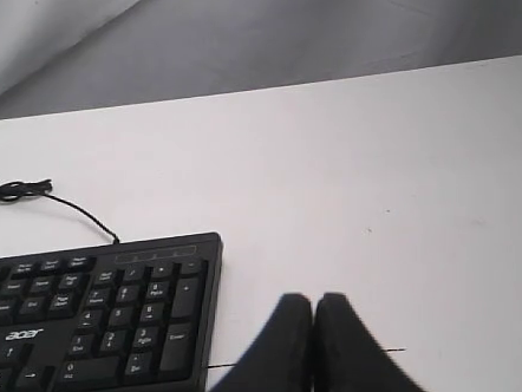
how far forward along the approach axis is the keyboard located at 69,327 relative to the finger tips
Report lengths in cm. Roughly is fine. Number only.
21
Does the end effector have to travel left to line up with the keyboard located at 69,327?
Yes
